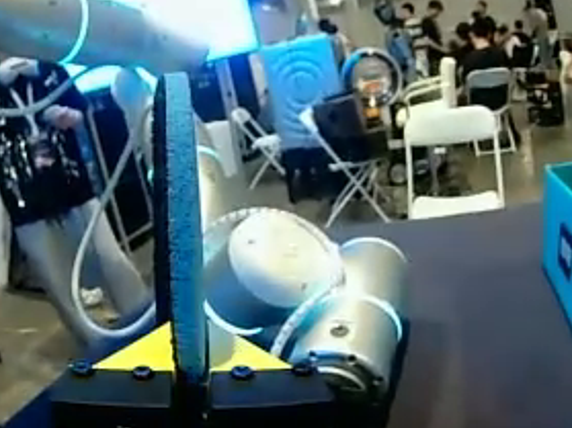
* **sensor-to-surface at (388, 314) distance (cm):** 40
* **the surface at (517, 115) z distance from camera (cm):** 431
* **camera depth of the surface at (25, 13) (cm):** 37
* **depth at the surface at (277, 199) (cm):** 372
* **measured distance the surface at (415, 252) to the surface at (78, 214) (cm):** 133
